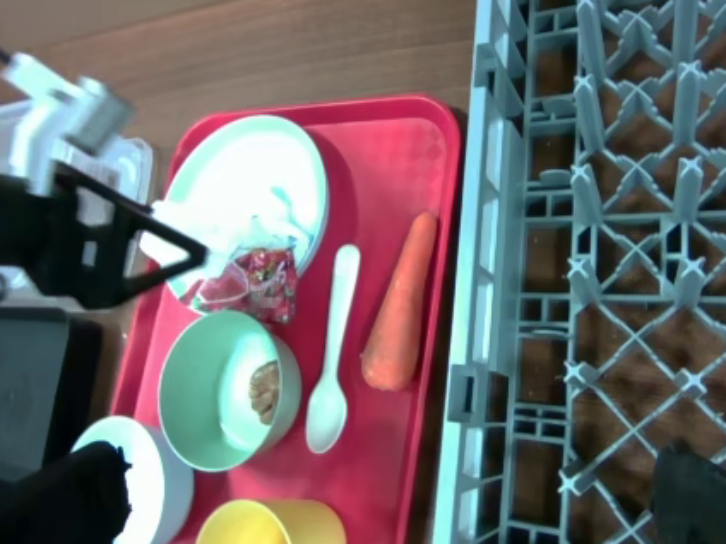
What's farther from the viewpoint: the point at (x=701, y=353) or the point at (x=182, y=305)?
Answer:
the point at (x=182, y=305)
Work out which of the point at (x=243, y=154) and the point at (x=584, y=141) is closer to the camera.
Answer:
the point at (x=584, y=141)
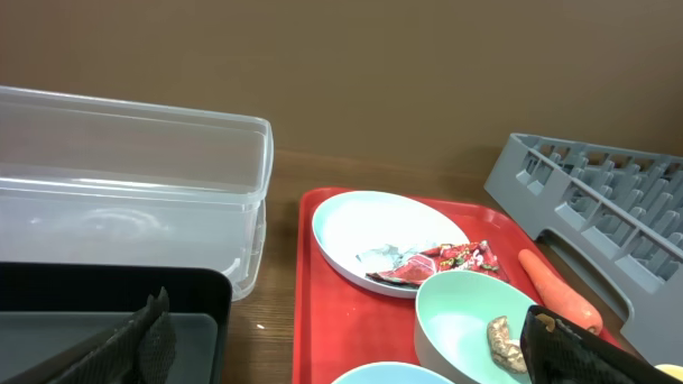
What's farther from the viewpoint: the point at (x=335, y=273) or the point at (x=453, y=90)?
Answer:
the point at (x=453, y=90)
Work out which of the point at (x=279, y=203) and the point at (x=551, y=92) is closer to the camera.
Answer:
the point at (x=279, y=203)
